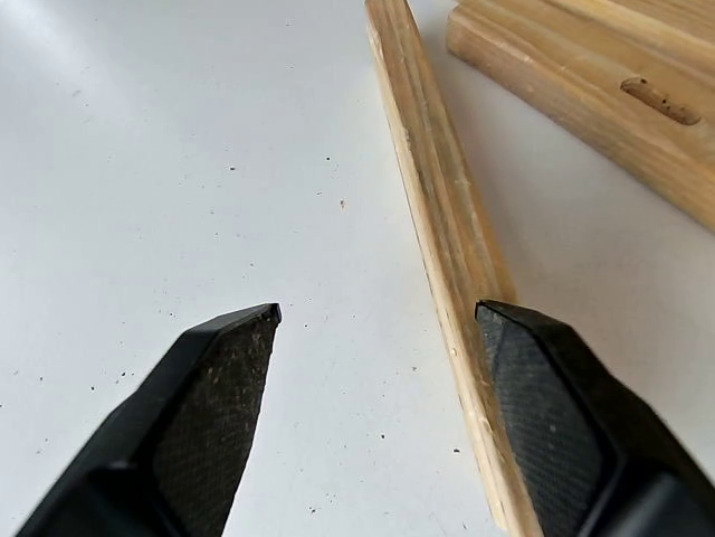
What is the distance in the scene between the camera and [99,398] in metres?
0.139

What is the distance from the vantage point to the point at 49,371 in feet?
0.487

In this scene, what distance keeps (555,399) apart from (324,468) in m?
0.084

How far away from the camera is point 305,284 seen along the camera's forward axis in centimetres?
14.6

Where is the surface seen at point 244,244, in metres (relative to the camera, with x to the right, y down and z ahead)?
(-0.058, -0.022, 0.161)

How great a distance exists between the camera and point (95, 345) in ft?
0.494

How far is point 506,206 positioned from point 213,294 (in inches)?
5.30

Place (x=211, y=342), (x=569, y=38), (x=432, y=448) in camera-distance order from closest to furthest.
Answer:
(x=211, y=342)
(x=432, y=448)
(x=569, y=38)

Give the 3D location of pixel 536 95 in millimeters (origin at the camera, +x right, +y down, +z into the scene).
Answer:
(80, -91, 159)

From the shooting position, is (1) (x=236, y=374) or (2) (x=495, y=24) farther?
(2) (x=495, y=24)

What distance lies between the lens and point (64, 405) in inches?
5.53

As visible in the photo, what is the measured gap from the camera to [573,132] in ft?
0.503

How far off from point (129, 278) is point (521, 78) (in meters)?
0.210

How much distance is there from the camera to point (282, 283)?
0.486 ft

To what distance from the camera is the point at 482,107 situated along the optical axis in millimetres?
173

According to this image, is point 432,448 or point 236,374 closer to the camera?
point 236,374

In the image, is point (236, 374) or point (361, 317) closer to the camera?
point (236, 374)

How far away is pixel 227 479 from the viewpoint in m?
0.069

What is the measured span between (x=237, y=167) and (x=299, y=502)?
161mm

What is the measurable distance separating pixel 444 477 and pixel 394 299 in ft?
0.210

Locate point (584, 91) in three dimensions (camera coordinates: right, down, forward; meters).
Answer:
(0.091, -0.083, 0.140)

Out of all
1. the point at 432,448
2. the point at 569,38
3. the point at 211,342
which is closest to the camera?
the point at 211,342

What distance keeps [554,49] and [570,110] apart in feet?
0.102
